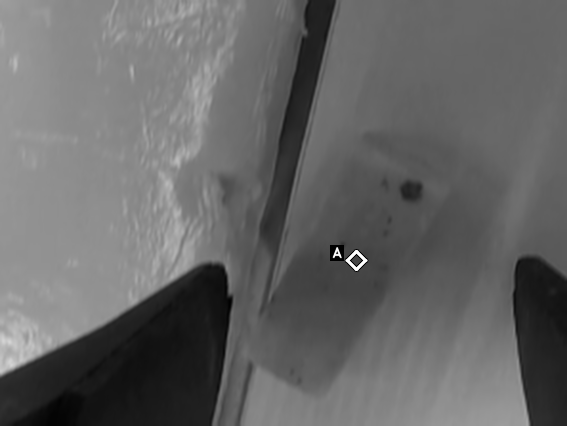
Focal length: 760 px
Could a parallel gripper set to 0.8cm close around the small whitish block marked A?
no
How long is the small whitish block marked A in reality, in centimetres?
5.6
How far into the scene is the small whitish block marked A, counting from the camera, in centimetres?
14.9
